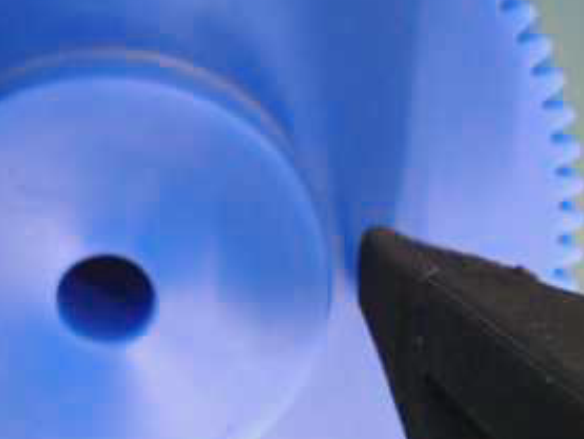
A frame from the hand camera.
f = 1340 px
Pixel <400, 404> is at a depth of 159 millimetres.
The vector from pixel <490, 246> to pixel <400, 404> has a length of 35 millimetres.
